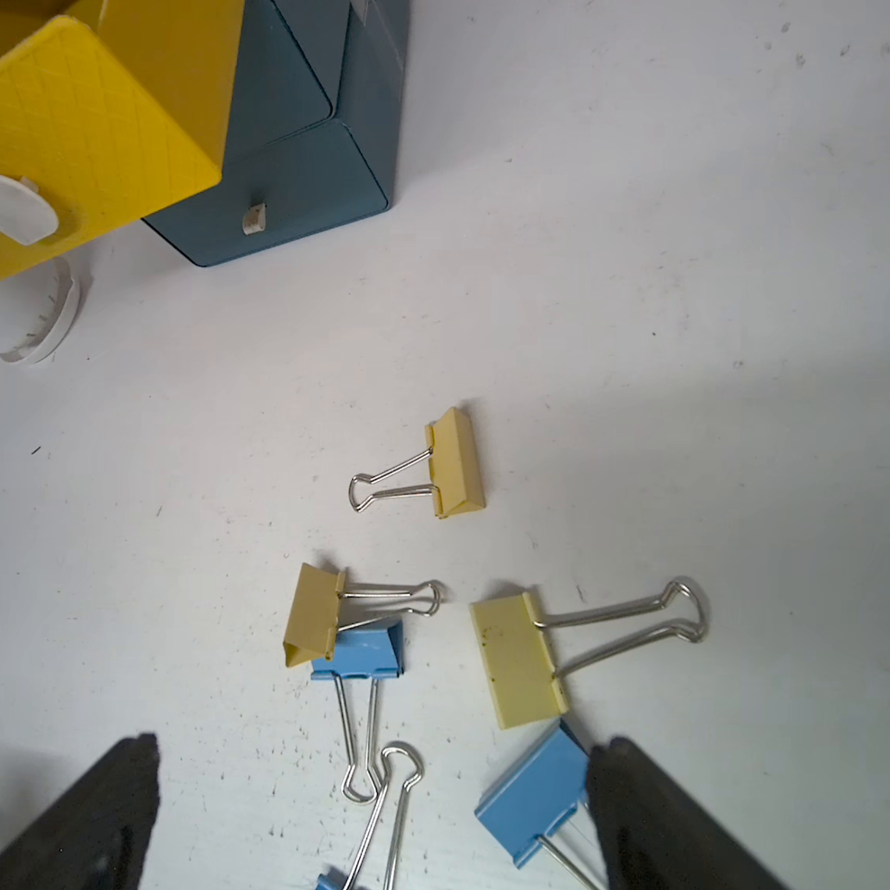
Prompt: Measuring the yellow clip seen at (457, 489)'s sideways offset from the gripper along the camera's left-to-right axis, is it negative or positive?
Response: positive

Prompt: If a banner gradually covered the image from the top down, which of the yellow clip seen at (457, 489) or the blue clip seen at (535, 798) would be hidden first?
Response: the yellow clip

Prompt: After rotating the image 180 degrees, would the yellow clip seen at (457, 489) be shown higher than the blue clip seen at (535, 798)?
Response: no

